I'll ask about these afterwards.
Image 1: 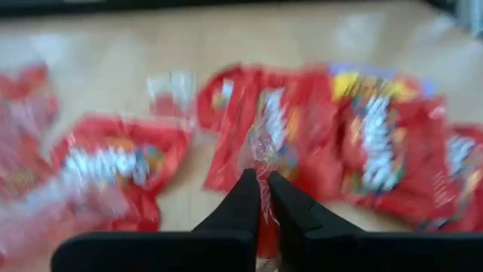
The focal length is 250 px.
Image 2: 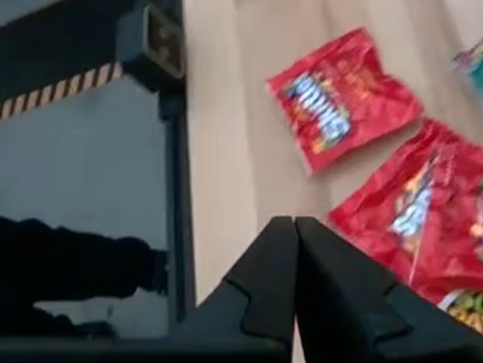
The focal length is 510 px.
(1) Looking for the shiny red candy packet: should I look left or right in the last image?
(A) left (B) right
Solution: B
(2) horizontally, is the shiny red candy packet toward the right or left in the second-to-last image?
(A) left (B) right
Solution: B
